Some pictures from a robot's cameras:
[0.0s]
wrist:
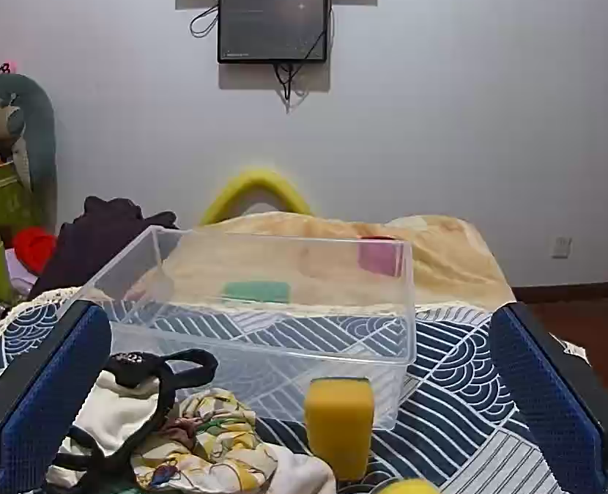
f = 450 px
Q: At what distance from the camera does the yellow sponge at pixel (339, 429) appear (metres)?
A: 0.25 m
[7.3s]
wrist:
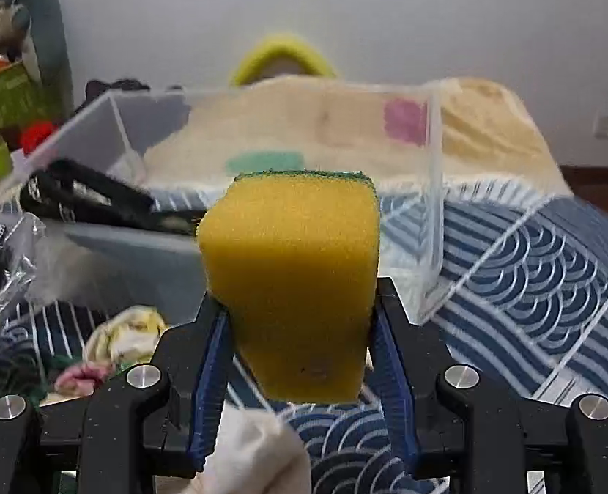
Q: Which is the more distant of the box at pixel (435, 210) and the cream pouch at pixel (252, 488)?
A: the box
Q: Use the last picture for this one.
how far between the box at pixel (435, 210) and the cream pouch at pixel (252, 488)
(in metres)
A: 0.14 m
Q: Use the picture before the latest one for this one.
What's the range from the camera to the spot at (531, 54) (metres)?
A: 1.47 m
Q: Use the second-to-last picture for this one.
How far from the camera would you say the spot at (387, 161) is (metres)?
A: 1.66 m
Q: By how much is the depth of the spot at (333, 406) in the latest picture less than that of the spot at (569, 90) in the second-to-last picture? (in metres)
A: 1.30 m
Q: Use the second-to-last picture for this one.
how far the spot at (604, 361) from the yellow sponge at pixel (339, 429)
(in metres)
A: 1.67 m
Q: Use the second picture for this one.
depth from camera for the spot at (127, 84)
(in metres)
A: 0.96 m
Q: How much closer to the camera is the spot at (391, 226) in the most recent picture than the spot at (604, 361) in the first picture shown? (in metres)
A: 1.14 m
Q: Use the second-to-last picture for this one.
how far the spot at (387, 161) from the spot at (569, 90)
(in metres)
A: 0.81 m
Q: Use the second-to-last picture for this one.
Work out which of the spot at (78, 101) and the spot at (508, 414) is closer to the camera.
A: the spot at (508, 414)
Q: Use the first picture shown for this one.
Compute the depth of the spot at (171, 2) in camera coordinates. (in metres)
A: 1.49 m
